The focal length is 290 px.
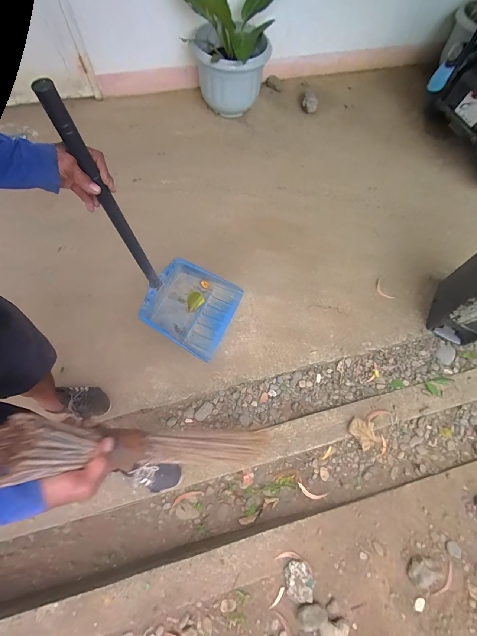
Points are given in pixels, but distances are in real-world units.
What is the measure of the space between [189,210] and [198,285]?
72.5cm

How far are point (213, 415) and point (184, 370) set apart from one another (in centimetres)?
21.4

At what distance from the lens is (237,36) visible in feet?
4.456

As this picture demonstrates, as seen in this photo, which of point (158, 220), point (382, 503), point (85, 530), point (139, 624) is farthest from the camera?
point (158, 220)

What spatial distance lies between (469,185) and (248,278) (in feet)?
4.972

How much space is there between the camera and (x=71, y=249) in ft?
4.518

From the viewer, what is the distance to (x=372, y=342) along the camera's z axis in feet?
4.200

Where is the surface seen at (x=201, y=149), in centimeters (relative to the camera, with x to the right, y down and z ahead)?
(-21.1, -96.0, 165.9)

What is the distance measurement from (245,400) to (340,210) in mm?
1167

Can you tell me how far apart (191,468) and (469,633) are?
3.147 feet

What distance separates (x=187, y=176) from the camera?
62.37 inches

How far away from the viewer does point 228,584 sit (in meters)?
0.914

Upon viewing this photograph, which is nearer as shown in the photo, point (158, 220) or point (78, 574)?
point (78, 574)

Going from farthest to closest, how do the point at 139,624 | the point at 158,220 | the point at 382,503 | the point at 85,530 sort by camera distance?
the point at 158,220, the point at 85,530, the point at 382,503, the point at 139,624

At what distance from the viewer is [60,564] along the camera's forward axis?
1115mm

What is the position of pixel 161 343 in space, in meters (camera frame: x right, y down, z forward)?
(-0.327, 0.107, 1.239)

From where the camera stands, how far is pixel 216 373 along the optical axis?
1192 millimetres

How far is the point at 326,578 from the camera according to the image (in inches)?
36.11

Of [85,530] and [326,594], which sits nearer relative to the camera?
[326,594]

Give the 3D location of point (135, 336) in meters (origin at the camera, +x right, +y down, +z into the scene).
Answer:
(-0.444, 0.081, 1.247)

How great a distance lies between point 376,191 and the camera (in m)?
1.671

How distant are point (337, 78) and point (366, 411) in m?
2.027

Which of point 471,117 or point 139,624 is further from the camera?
point 471,117
